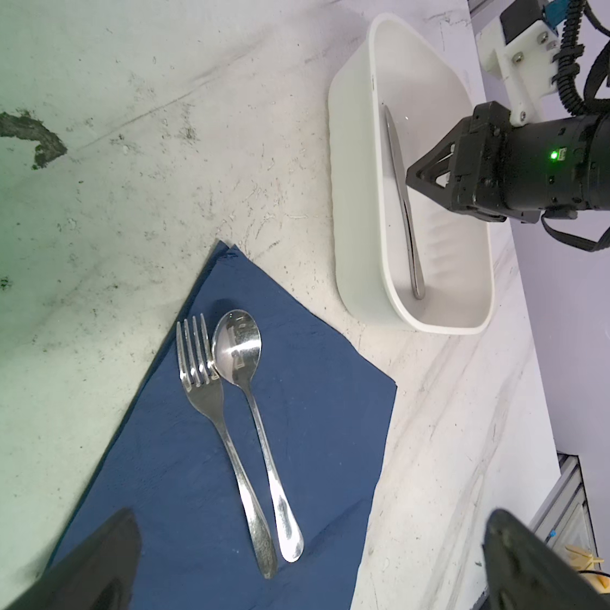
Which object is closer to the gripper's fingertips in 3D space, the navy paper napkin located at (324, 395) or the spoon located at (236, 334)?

spoon

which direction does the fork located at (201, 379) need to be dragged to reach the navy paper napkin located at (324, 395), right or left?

right

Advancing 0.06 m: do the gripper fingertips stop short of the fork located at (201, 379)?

yes

